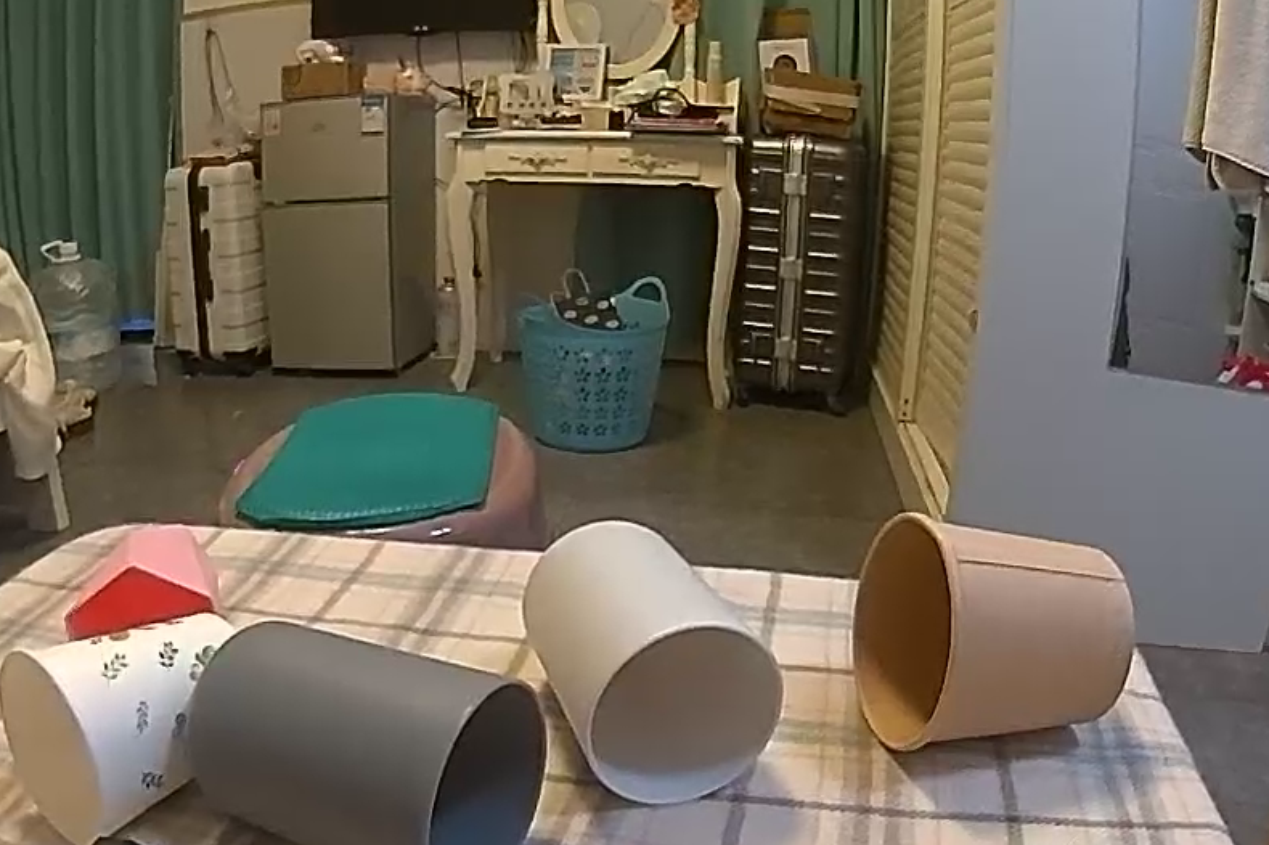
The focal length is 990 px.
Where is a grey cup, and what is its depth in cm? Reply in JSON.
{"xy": [371, 754], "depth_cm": 26.7}
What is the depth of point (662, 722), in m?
0.330
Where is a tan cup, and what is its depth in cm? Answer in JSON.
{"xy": [993, 627], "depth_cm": 31.8}
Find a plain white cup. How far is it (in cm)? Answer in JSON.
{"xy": [646, 657], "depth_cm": 31.5}
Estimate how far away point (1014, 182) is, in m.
1.173
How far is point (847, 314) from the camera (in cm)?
240.0
